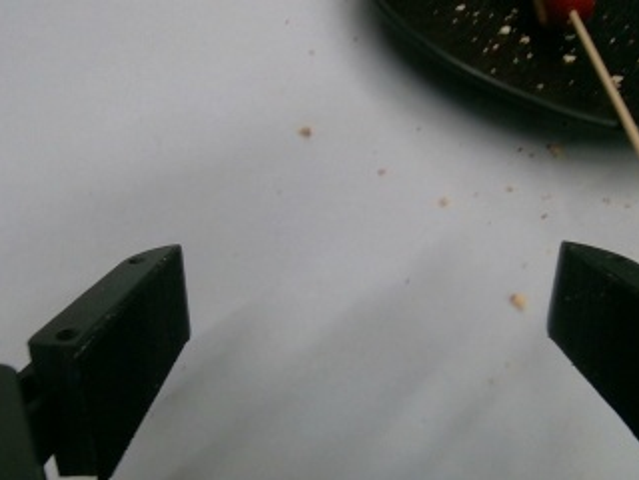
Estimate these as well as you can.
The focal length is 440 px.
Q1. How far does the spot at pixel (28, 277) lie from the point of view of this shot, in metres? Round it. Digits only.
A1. 0.12

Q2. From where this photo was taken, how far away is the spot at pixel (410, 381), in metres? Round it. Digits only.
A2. 0.12

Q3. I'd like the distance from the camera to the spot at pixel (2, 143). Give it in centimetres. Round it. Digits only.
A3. 15

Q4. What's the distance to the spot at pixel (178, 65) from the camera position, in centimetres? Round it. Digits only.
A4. 18

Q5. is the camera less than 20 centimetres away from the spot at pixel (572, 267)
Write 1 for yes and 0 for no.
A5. 1

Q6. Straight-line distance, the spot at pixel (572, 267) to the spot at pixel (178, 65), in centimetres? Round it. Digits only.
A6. 16

